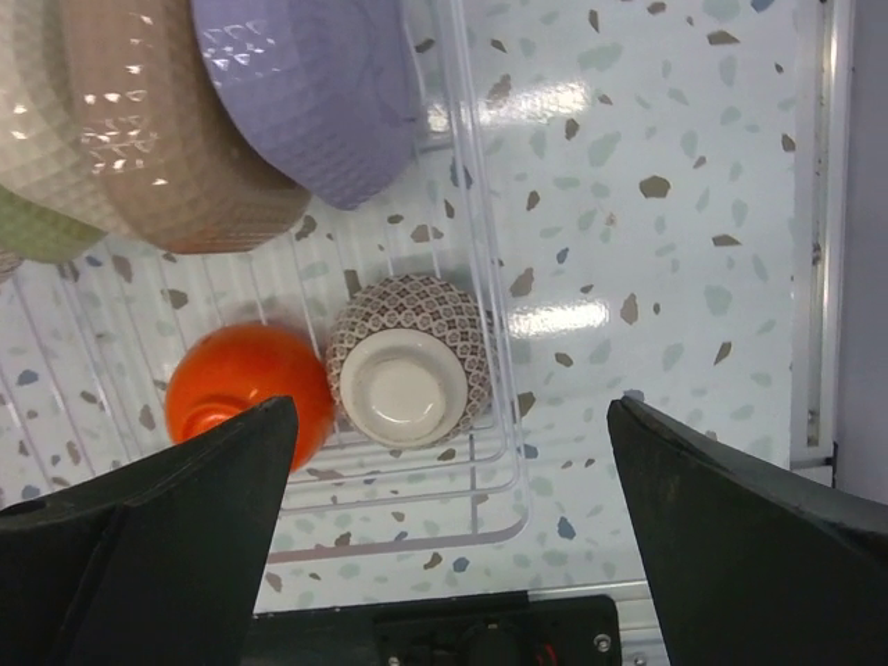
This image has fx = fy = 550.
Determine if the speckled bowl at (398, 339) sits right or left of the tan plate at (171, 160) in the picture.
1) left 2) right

2)

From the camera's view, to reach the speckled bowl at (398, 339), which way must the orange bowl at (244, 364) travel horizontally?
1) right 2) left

1)

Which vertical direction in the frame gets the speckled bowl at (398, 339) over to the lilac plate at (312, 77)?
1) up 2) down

1)

